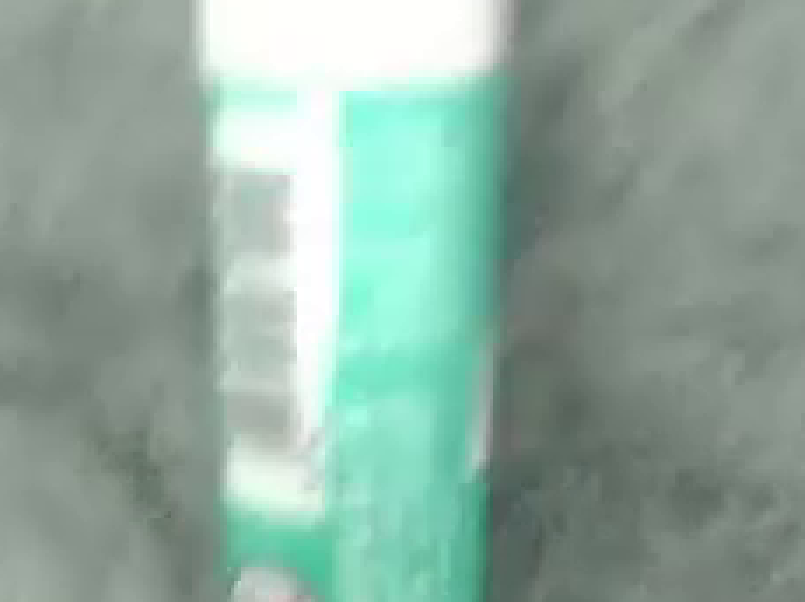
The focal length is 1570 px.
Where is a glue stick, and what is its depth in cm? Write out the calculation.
Location: (351, 414)
Endpoints: (222, 421), (491, 421)
Size in the image = 491 - 222 = 269 px
Real size ~ 2.0 cm
Depth = focal length * real size / size in the image = 1570 * 2.0 / 269 = 11.7 cm
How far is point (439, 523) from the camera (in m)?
0.114
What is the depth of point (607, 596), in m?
0.131
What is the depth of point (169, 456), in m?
0.127
